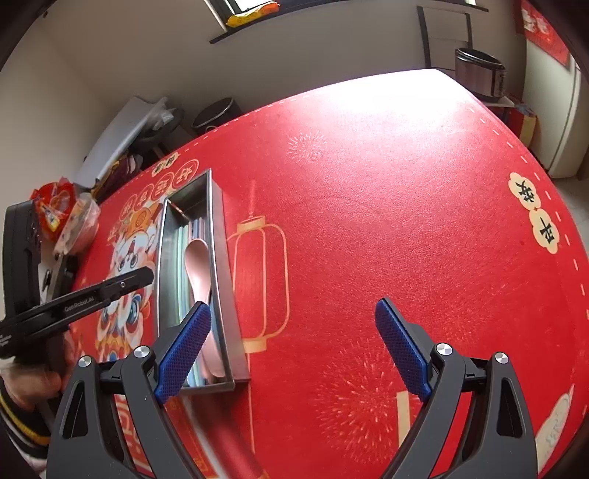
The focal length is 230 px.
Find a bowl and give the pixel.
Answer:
(84, 231)

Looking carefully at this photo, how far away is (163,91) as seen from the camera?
2.877 ft

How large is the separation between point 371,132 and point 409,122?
0.064 metres

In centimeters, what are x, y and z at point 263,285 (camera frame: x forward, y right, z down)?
(22.8, -2.7, 4.1)

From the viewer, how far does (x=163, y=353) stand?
0.072 m

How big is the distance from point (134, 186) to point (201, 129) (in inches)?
21.24

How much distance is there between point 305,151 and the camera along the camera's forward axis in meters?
0.305

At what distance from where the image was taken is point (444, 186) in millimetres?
202

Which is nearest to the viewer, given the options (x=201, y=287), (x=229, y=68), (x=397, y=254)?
(x=397, y=254)

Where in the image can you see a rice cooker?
[478,77]

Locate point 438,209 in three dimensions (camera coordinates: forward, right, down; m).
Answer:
(0.195, 0.152, -0.037)

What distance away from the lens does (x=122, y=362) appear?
6.0cm

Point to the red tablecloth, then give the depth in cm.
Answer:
[387,206], 21.9 cm

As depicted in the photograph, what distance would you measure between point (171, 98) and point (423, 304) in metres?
1.365

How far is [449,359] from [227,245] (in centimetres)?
25.5

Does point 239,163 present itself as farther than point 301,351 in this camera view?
Yes

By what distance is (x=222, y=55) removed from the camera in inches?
30.41

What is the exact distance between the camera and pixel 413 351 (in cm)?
7.1

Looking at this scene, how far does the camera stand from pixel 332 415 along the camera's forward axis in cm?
14.6

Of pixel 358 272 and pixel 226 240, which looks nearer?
pixel 358 272
